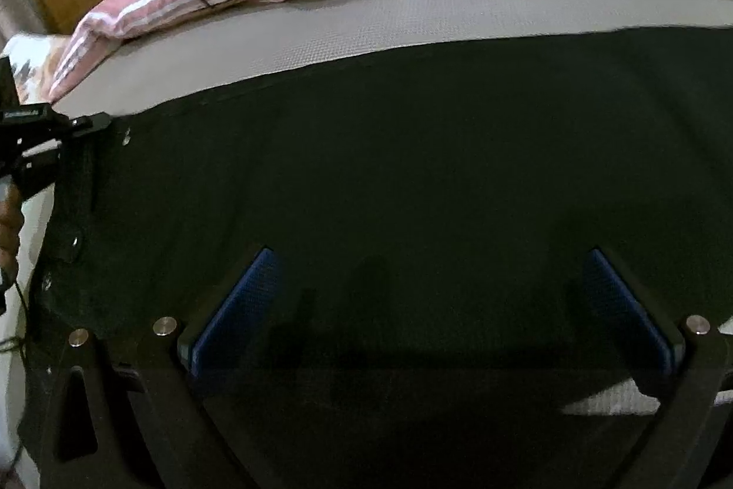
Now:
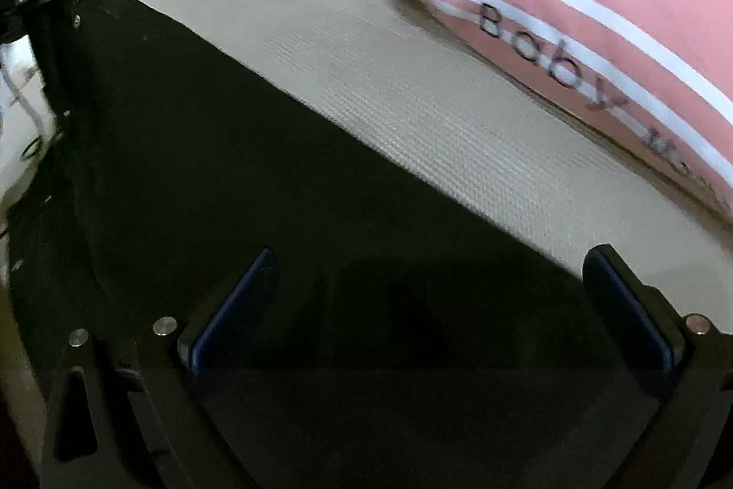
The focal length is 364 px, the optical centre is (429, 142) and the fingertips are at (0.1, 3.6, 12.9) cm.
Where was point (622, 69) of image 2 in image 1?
out of view
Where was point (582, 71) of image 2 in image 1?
out of view
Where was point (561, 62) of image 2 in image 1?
out of view
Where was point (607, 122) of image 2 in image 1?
out of view
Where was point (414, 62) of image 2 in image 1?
[336, 19]
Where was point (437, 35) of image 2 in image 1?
[336, 2]
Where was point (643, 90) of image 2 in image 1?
out of view
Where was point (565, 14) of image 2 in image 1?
out of view
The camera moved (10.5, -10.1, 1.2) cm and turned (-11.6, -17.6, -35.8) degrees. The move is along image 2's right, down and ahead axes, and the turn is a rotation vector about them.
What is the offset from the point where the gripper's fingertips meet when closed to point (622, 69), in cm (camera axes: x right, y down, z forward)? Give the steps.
In image 1: out of view, so can't triangulate
Depth by eye ≈ 15.8 cm
Right of the camera ≈ 9.4 cm
Down from the camera ≈ -3.6 cm
Offset = (right, down, depth) - fingertips = (9.4, -3.6, 15.8) - (0.1, 3.6, 12.9) = (9.3, -7.2, 2.9) cm
Between the fingers? no
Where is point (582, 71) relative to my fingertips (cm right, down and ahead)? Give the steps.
In image 1: out of view, so can't triangulate
Depth by eye ≈ 17.5 cm
Right of the camera ≈ 7.9 cm
Down from the camera ≈ -3.7 cm
Offset = (right, down, depth) - fingertips = (7.9, -3.7, 17.5) - (0.1, 3.6, 12.9) = (7.8, -7.3, 4.6) cm
Between the fingers? no
